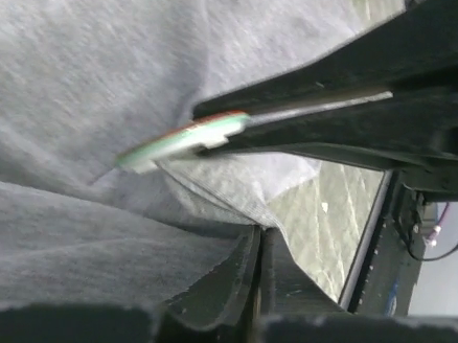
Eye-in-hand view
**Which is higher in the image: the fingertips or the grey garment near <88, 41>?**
The grey garment near <88, 41> is higher in the image.

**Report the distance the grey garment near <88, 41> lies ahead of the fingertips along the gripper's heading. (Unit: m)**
0.093 metres.

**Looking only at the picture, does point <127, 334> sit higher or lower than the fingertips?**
Point <127, 334> is lower in the picture.

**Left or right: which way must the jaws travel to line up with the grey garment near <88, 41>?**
It's left for the grey garment near <88, 41>.

